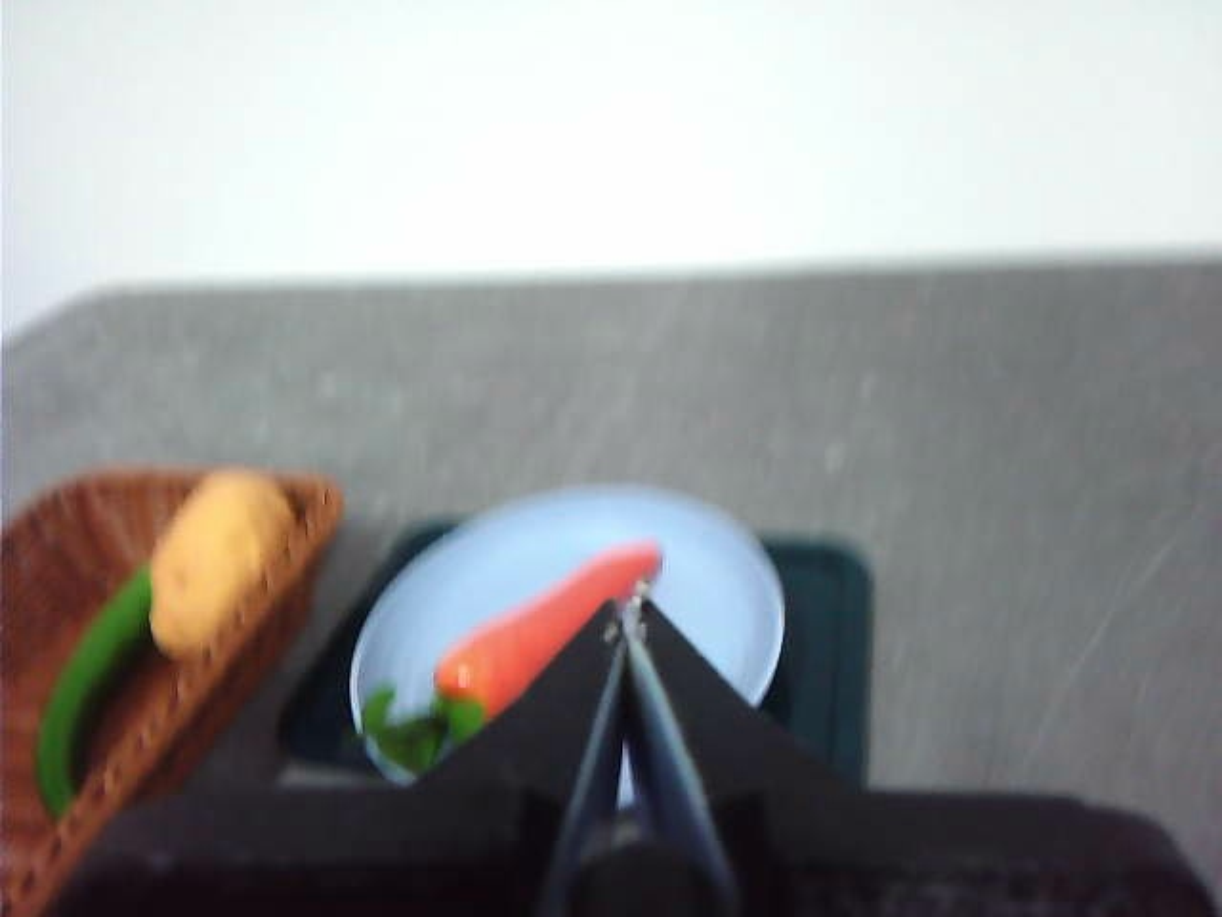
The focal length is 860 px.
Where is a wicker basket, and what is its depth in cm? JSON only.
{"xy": [86, 533], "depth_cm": 49.9}
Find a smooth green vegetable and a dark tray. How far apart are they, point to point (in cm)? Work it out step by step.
Smooth green vegetable: at (117, 635), depth ≈ 41.8 cm
Dark tray: at (816, 698), depth ≈ 37.8 cm
Gap across the image ≈ 32.9 cm
Depth gap = 41.8 - 37.8 = 4.0 cm
Distance = √(gap across the image² + depth gap²) = √(32.9² + 4.0²) = 33.1 cm
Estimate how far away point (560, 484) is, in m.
0.546
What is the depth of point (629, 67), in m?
0.706
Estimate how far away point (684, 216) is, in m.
0.766
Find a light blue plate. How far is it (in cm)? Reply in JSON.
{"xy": [718, 587], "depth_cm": 43.0}
